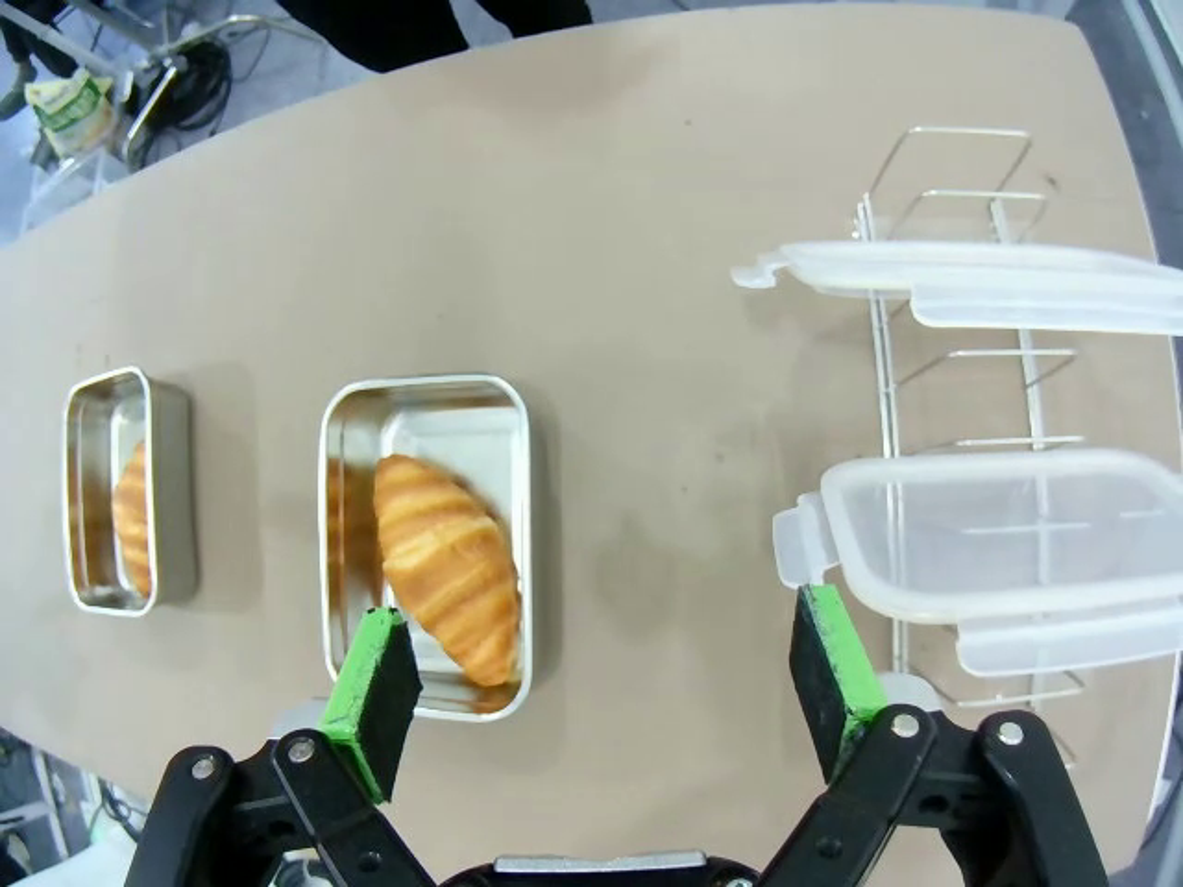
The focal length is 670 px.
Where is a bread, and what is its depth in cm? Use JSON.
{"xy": [446, 549], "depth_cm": 35.7}
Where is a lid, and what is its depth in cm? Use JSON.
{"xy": [963, 285], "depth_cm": 19.6}
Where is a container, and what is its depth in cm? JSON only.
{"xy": [121, 411], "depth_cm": 48.2}
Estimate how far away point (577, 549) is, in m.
0.387
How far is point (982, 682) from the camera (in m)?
0.329
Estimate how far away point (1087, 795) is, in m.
0.303
